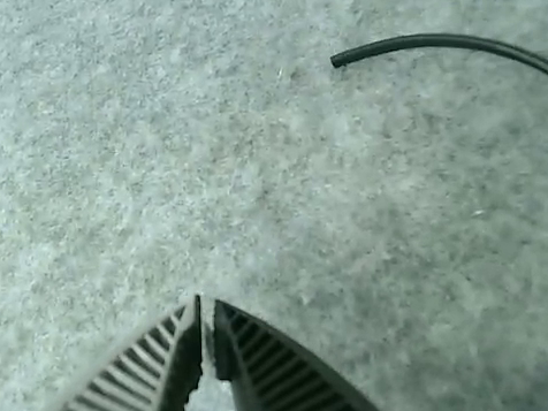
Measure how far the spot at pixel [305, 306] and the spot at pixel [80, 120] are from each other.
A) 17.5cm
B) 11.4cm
B
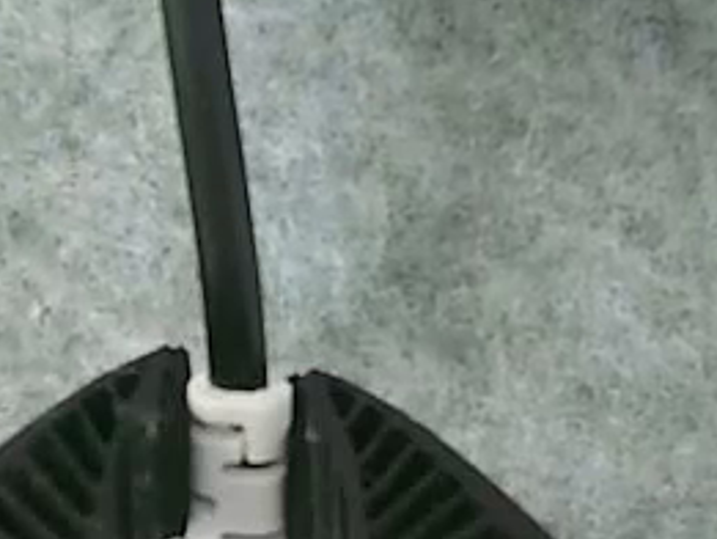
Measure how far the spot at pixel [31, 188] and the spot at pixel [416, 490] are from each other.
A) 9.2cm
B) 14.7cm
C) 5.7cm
A
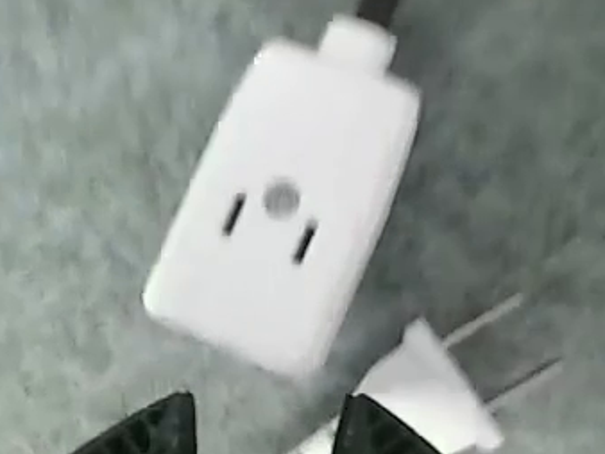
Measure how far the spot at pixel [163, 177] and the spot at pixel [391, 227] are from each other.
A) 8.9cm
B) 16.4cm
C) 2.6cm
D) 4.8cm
D
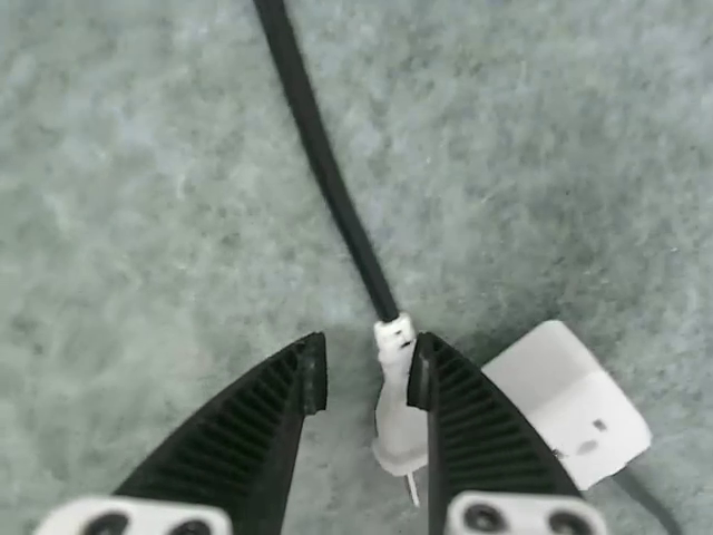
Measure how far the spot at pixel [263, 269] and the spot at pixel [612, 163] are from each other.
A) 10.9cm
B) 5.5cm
A
